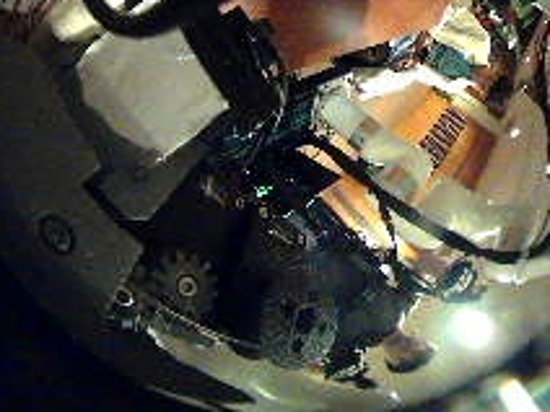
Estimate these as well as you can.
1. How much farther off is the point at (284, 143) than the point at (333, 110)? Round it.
Around 9 centimetres
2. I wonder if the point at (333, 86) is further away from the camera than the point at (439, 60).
No
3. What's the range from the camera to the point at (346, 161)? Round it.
Around 35 centimetres
